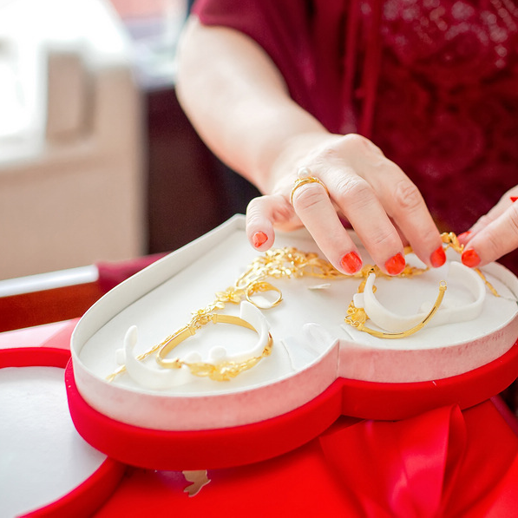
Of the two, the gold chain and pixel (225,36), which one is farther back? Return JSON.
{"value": "pixel (225,36)"}
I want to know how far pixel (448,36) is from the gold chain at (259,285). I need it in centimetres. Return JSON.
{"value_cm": 27.6}
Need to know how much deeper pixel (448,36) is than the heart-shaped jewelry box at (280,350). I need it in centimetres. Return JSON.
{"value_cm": 20.2}
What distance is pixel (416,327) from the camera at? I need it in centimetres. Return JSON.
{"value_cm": 43.5}
